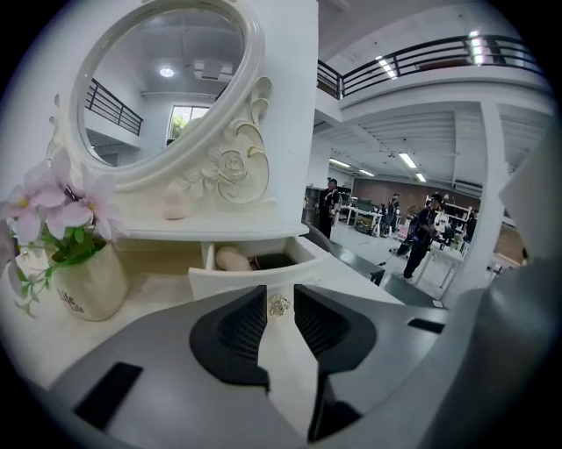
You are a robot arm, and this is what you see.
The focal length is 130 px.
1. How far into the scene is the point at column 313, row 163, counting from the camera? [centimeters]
342.4
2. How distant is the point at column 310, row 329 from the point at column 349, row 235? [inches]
160.8
